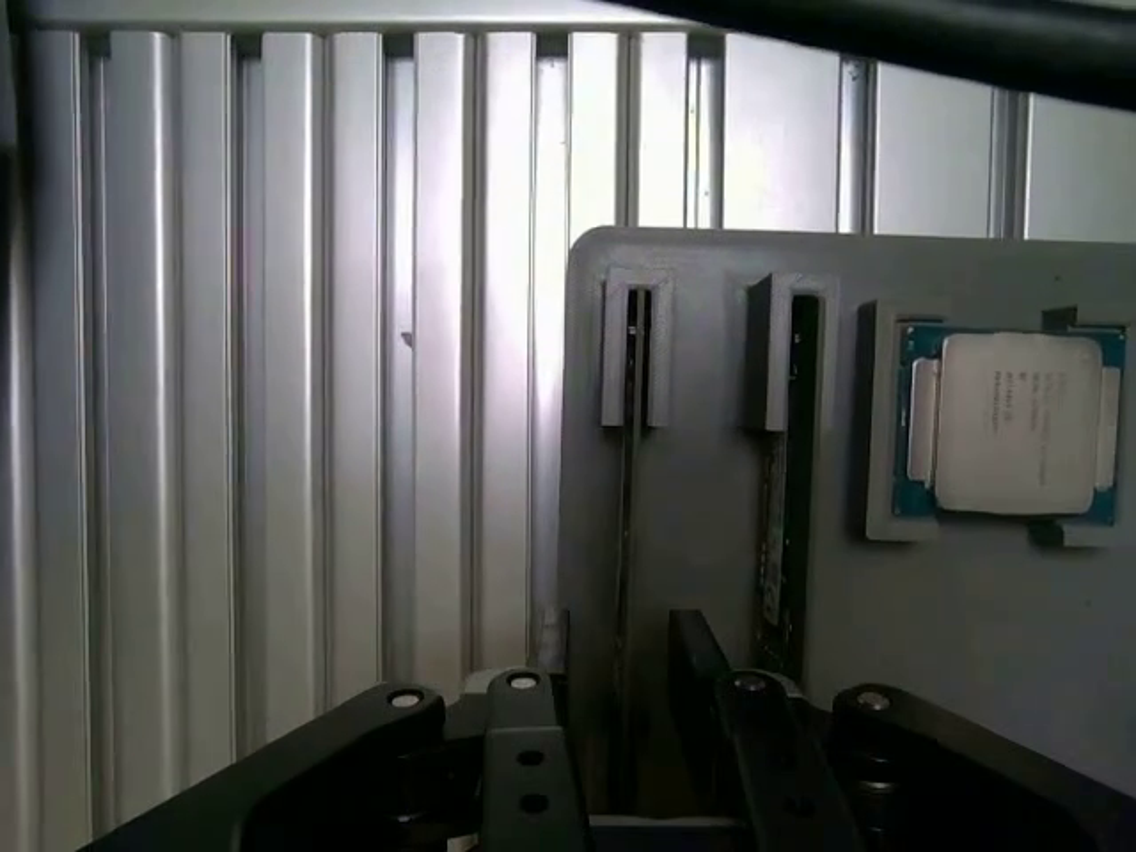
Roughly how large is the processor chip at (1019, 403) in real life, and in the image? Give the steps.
Physical span: about 4.2 cm
Opposite edges: (1014, 514), (1023, 333)
Span in the image = sqrt((1023 - 1014)^2 + (514 - 333)^2) = 181 px
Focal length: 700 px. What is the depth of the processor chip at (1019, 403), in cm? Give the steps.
Distance from the camera = focal length * physical span / span in the image = 700 * 4.2 / 181 = 16.2 cm
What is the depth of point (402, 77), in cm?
18.4
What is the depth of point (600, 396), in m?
0.162
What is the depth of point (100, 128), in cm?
18.4
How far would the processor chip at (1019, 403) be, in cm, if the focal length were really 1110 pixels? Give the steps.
Distance from the camera = focal length * physical span / span in the image = 1110 * 4.2 / 181 = 25.8 cm
